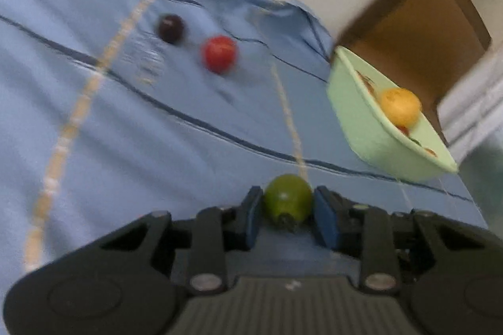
[request] Of the yellow fruit located at (400,105) or the green fruit located at (288,197), which would a right-moving sweep hit last?
[reply] the yellow fruit
[request] Is it accurate to tell a viewer of this photo that the yellow fruit located at (400,105) sits on the left side of the green fruit located at (288,197)?
[reply] no
[request] If the robot collected items in top-down order as shown in the photo, which of the yellow fruit located at (400,105) or the green fruit located at (288,197) would be collected later?
[reply] the green fruit
[request] If the picture were flipped upside down, would the green fruit located at (288,197) be above the small red fruit located at (218,50)?
[reply] yes
